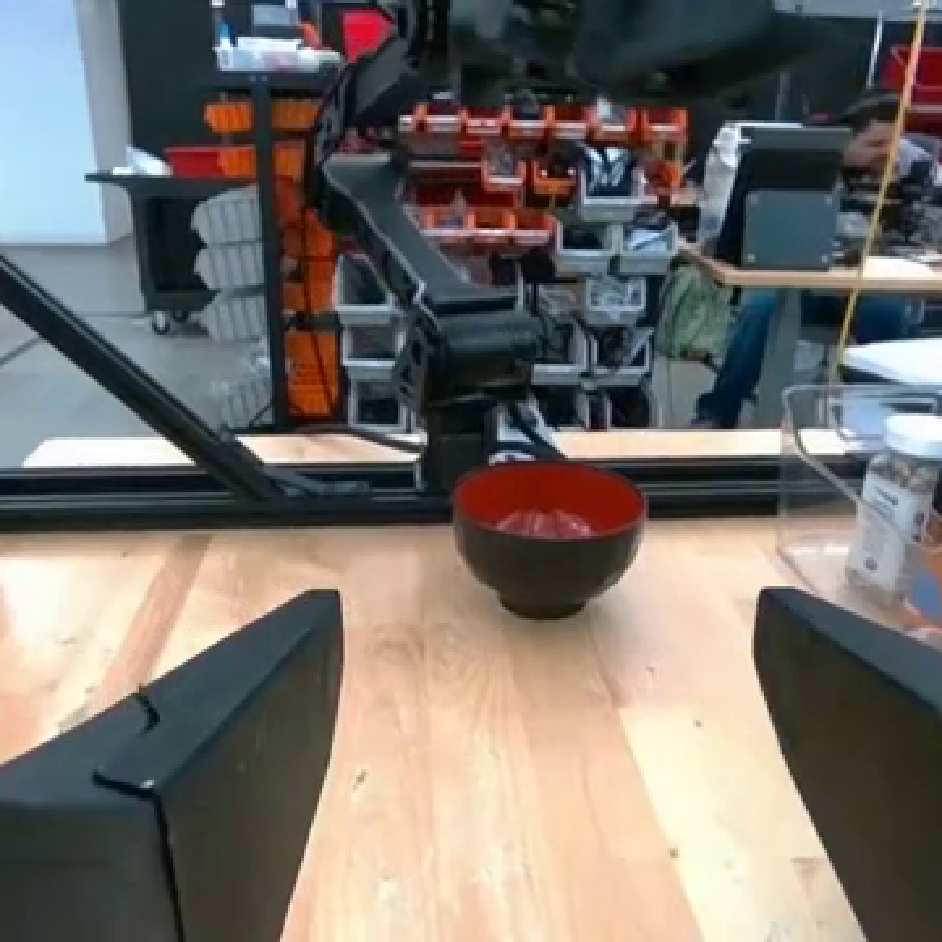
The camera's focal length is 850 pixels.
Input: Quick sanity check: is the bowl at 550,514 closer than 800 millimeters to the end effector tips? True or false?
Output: True.
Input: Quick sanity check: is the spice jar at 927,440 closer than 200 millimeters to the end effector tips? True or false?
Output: False.
